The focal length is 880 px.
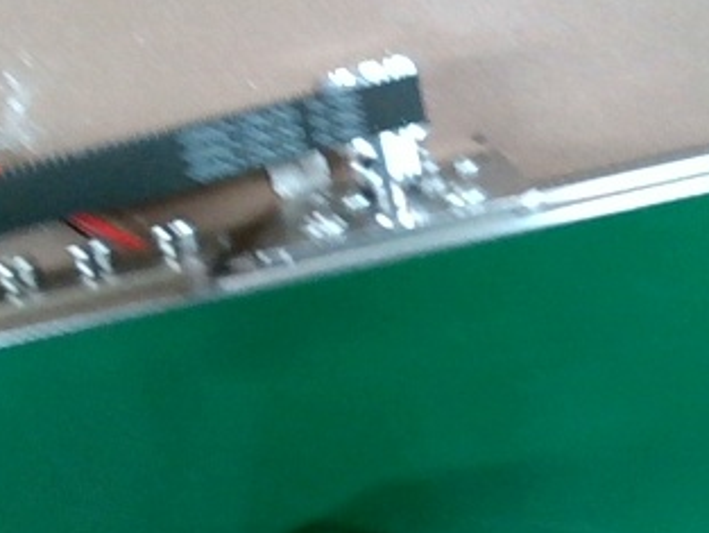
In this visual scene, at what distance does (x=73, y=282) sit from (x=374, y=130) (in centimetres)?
6.0

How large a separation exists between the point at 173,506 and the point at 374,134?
0.077 meters

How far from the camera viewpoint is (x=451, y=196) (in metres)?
0.157

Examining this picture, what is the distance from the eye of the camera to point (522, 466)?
0.496 feet

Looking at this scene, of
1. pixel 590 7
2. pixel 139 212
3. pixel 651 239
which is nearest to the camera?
pixel 651 239

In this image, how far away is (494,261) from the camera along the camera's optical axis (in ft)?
0.464

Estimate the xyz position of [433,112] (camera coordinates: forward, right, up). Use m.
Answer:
(0.204, 0.018, 0.034)

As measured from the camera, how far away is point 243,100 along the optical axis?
20.4 centimetres

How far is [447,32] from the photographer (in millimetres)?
200

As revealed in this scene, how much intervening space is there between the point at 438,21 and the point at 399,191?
5.2 cm

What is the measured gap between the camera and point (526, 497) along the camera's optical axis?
0.153 metres

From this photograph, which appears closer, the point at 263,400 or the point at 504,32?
the point at 263,400

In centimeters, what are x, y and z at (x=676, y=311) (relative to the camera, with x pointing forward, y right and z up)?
(14.3, 5.3, -0.8)

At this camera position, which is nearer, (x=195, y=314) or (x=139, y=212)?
(x=195, y=314)

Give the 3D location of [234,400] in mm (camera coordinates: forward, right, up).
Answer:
(149, -20, -23)

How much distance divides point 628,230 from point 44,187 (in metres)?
0.097

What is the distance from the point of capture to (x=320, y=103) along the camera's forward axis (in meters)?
0.163

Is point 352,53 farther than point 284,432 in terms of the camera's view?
Yes

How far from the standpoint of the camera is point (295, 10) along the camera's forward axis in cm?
19.9

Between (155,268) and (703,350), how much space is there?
9.3 centimetres

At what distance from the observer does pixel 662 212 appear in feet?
0.456

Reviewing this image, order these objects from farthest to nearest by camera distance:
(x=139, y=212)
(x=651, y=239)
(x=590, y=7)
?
(x=590, y=7), (x=139, y=212), (x=651, y=239)

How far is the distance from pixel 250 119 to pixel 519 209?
0.168 ft
